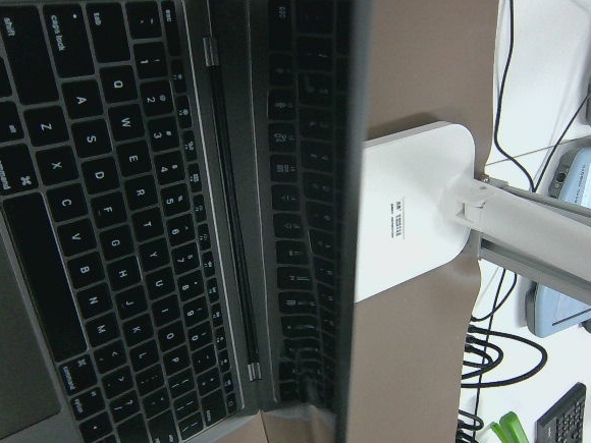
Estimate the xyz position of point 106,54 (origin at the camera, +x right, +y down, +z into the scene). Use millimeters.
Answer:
(-93, -82, 231)

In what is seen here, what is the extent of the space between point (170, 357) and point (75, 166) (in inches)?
5.38

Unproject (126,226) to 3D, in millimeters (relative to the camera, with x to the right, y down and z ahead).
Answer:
(-94, 3, 263)

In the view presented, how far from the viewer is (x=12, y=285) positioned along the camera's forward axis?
0.24 m

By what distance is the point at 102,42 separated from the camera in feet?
0.75

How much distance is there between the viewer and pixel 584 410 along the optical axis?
1019 mm

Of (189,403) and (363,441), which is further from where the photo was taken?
(363,441)

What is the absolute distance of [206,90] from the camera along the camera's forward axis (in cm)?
26.5

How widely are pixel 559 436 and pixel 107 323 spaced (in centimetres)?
100.2

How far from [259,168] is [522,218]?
0.582ft

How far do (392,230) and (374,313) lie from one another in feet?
0.28

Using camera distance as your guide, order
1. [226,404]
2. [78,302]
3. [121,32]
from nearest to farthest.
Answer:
[121,32] → [78,302] → [226,404]

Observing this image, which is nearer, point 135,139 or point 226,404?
point 135,139

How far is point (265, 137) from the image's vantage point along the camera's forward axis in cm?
28.7

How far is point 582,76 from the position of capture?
0.65 metres

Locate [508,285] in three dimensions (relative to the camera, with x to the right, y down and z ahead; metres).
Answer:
(0.316, 0.095, 0.702)

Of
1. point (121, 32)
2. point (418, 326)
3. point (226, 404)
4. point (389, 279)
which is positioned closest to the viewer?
point (121, 32)

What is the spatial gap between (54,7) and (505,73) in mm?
502

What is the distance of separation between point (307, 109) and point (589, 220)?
0.21 meters

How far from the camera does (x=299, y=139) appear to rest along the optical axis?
28.6cm

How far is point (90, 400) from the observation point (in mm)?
282

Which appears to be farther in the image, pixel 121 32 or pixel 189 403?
pixel 189 403

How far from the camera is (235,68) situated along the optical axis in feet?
0.88
